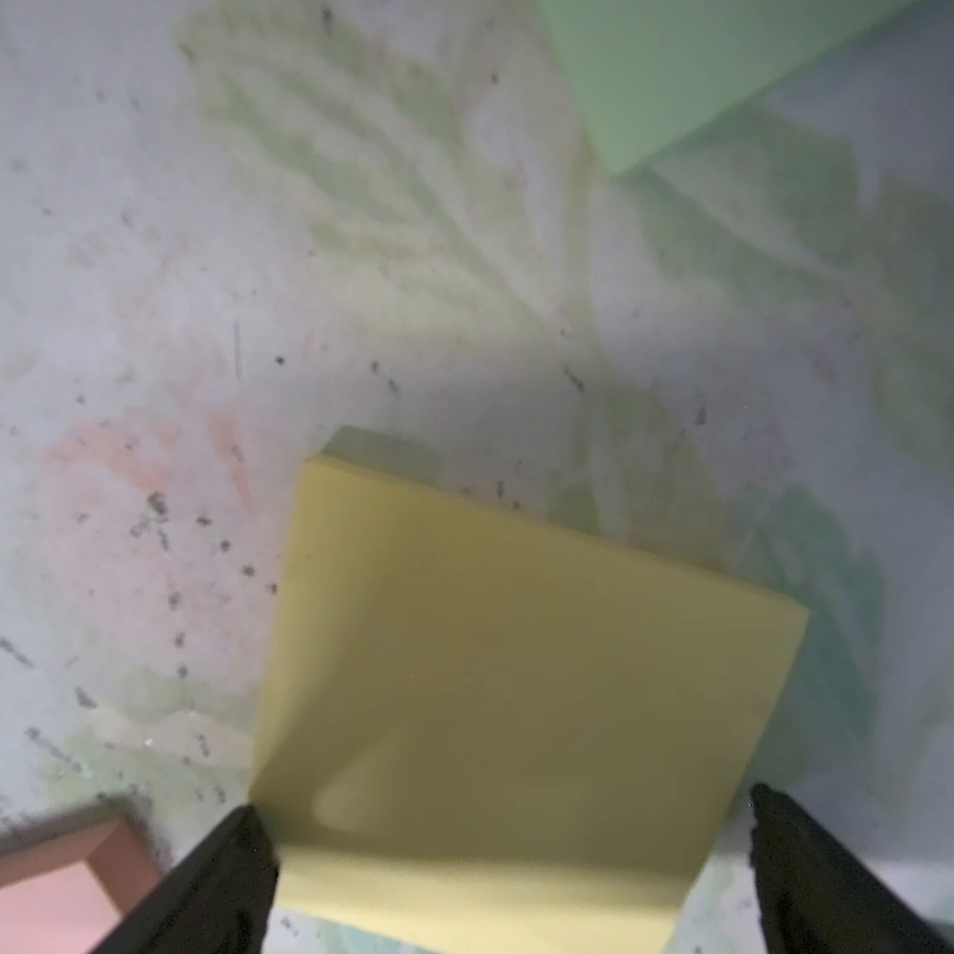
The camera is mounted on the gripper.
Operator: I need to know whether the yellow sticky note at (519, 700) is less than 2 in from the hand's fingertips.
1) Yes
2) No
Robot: 1
